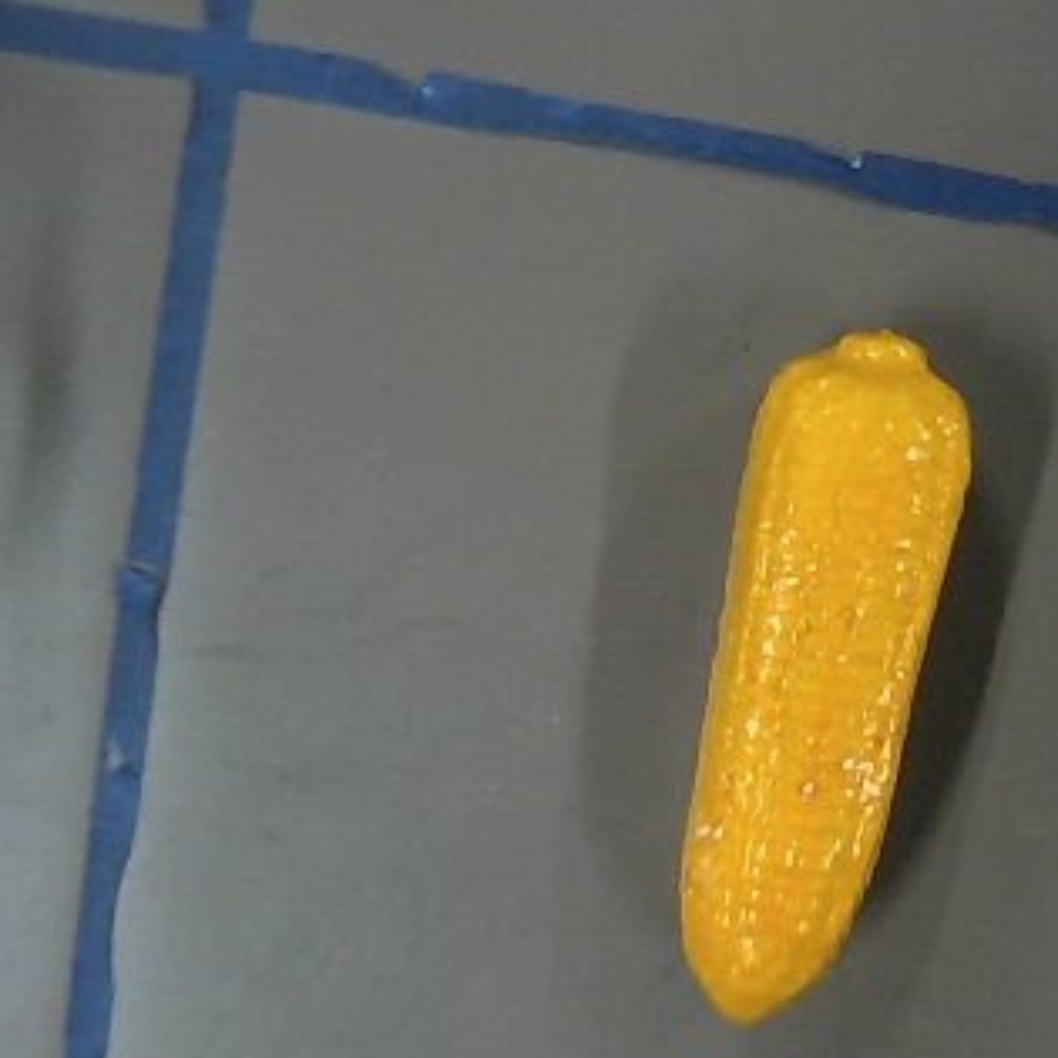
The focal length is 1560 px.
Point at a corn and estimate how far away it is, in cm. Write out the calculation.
Position in the image: (858, 478)
Opposite edges: (725, 1012), (891, 334)
Apparent span = √((891 − 725)² + (1012 − 334)²) = 698 px
Physical span ≈ 13.6 cm
Distance from the camera = focal length × physical span ÷ apparent span = 1560 × 13.6 ÷ 698 = 30.4 cm
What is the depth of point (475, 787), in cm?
33.4
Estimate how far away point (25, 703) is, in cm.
33.4
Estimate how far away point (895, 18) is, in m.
0.31
